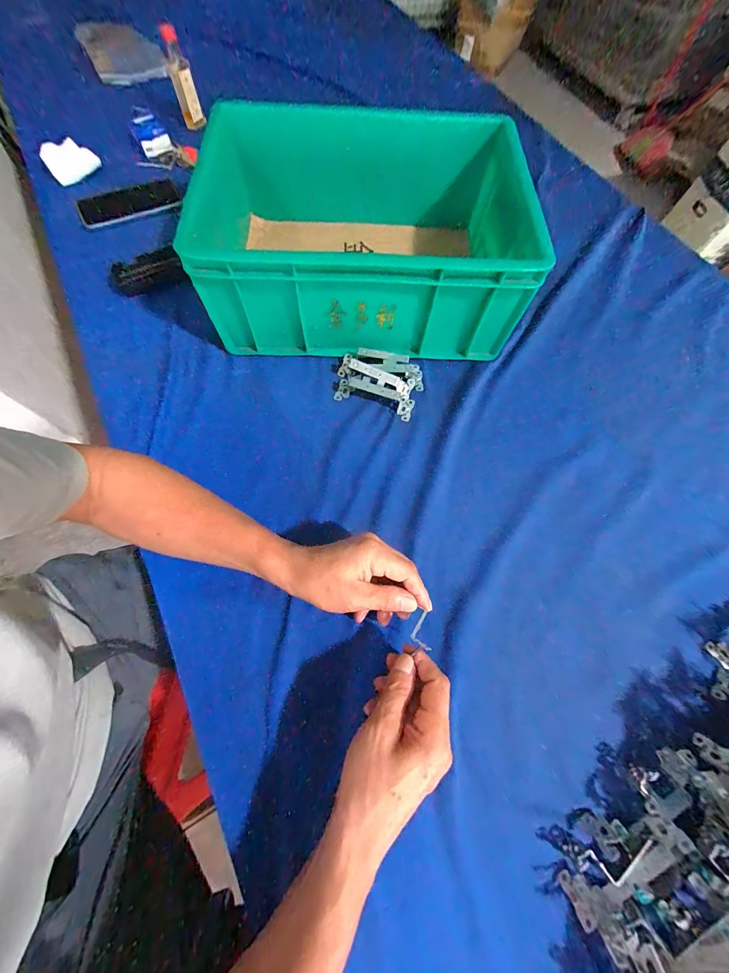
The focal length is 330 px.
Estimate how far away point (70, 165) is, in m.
0.551
